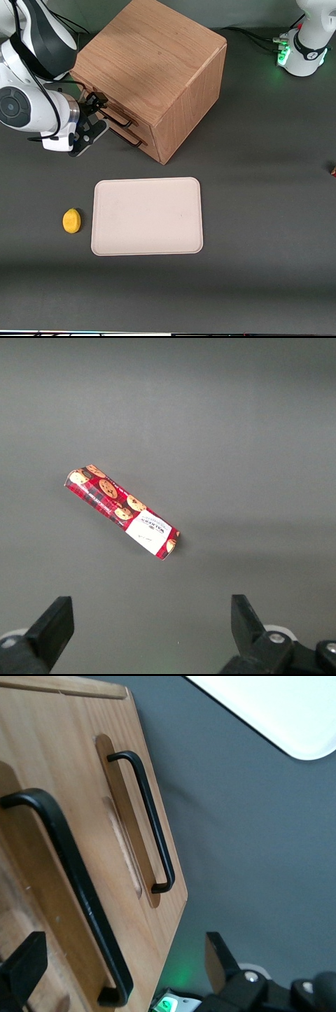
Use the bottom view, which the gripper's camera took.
horizontal and vertical fingertip correction for the matching handle near (152, 818) ... 0.02 m to the right and 0.06 m up
TCP to the matching handle near (152, 818) along tool axis ... 0.14 m
